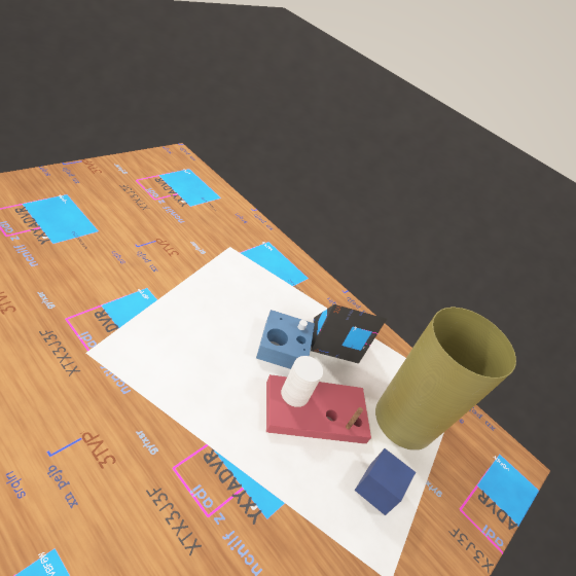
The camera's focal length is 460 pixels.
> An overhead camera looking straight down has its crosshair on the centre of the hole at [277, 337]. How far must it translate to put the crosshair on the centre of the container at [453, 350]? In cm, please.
24
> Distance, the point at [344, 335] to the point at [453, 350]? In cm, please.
17
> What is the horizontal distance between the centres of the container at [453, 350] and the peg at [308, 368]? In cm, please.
19
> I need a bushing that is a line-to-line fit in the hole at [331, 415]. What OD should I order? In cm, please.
2
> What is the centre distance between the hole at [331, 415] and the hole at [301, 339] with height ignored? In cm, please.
13
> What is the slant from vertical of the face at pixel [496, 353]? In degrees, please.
1
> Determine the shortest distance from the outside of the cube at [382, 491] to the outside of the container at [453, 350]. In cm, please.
5
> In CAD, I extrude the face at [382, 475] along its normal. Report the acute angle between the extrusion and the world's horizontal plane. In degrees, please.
90
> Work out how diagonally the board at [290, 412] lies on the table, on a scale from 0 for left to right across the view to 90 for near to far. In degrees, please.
1
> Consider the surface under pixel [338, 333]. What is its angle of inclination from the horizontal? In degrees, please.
90
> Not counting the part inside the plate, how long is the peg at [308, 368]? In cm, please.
7
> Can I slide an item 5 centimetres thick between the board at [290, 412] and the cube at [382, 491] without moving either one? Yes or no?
No.
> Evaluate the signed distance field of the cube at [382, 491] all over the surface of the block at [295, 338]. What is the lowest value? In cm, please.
17
